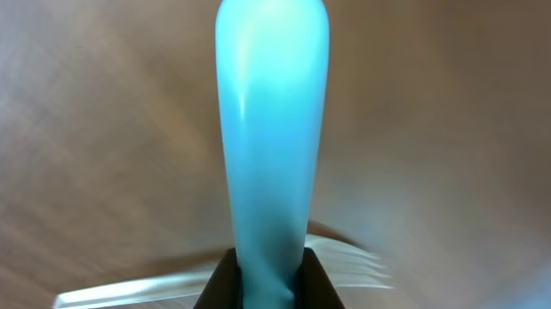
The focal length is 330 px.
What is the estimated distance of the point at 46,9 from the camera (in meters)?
0.12

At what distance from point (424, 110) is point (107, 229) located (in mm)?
167

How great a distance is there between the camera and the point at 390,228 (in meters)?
0.20

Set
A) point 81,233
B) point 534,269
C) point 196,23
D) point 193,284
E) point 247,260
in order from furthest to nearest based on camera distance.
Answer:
point 534,269 > point 193,284 > point 81,233 > point 196,23 > point 247,260

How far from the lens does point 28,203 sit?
0.463 ft

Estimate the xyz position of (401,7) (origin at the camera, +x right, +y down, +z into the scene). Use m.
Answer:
(0.056, -0.065, 0.145)

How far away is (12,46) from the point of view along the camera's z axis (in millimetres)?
117

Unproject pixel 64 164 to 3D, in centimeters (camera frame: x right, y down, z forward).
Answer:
(-8.9, 0.4, 13.8)

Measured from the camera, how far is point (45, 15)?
116mm

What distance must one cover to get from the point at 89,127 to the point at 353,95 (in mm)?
117

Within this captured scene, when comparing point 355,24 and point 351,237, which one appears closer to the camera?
point 355,24

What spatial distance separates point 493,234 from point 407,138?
108mm

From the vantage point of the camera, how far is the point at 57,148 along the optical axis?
13.5cm

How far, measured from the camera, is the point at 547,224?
0.757 feet

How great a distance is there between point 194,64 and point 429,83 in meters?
0.11

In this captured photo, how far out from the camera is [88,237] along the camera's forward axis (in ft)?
0.51

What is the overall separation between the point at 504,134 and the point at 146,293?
217mm

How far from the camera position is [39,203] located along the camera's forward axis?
0.14 m

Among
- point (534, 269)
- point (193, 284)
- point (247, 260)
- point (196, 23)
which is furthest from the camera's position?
point (534, 269)

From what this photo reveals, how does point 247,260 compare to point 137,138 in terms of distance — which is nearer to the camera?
point 247,260

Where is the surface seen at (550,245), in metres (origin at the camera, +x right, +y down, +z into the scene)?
(0.199, 0.066, 0.241)

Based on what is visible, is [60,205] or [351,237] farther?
[351,237]

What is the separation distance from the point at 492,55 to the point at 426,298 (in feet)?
0.54
